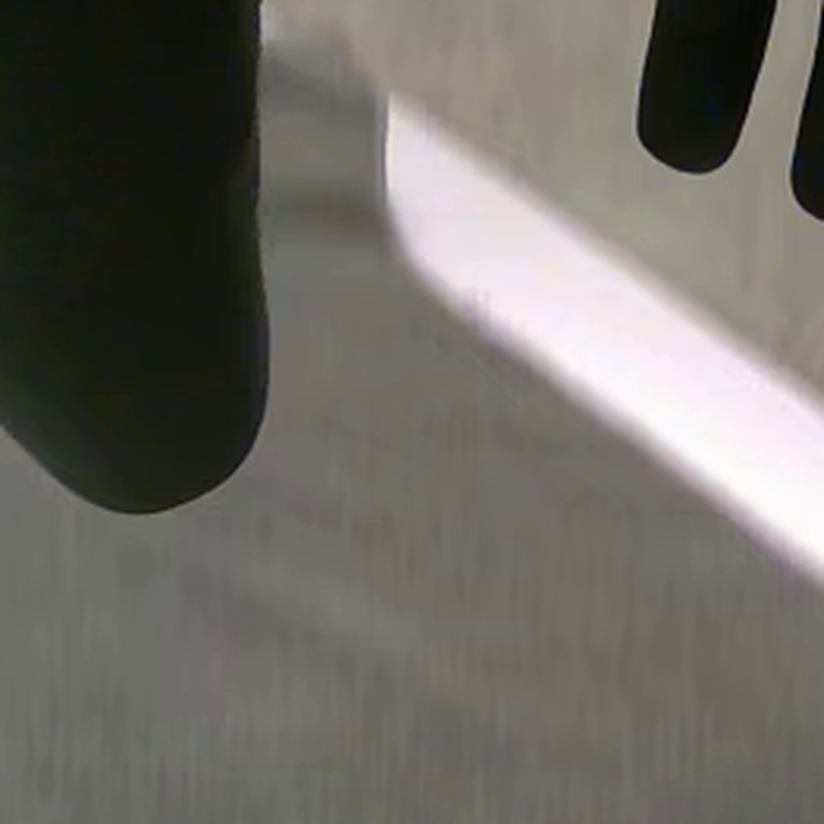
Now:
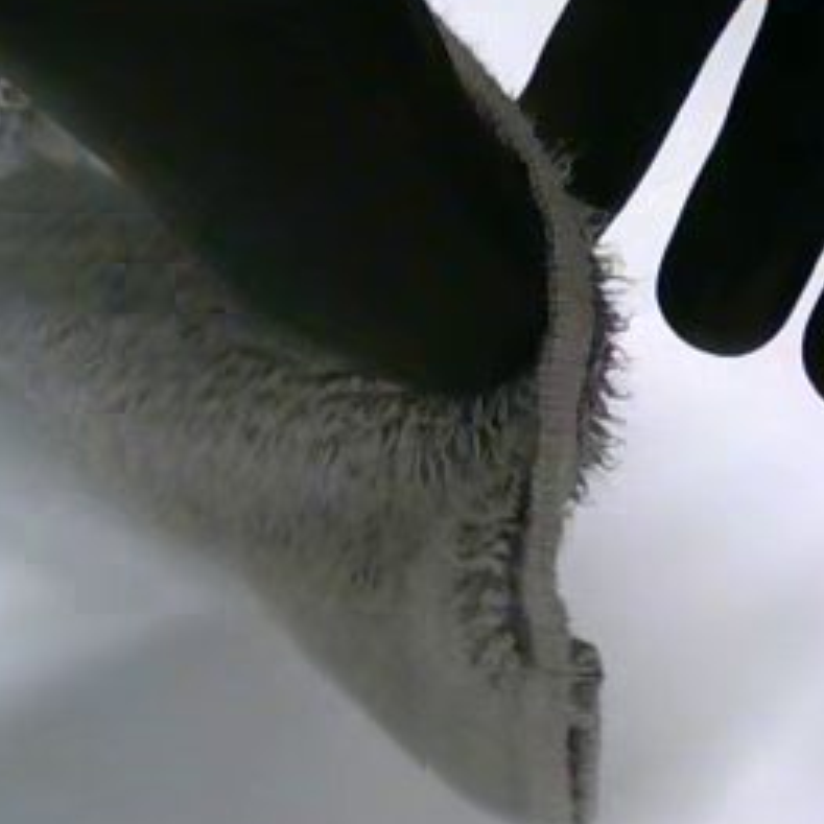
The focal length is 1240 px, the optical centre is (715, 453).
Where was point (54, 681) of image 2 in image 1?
out of view
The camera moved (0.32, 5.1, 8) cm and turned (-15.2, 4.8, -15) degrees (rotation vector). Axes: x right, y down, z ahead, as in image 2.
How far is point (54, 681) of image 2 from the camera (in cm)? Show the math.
In image 1: out of view, so can't triangulate
Depth by eye ≈ 18.5 cm
